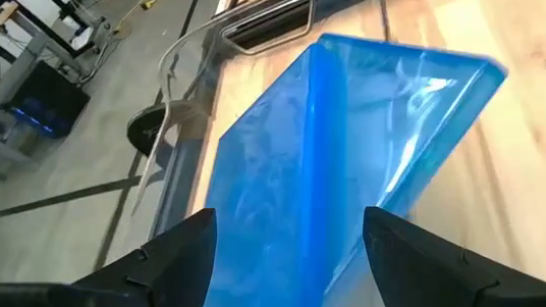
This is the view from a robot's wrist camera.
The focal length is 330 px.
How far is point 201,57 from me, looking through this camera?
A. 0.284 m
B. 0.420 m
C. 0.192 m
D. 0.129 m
B
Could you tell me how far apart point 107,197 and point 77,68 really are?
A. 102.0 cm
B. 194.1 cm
B
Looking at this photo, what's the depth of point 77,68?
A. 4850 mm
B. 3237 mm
B
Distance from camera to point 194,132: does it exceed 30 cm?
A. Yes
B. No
A
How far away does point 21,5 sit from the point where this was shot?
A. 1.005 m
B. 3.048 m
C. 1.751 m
B
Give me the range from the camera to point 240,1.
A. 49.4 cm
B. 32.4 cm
A
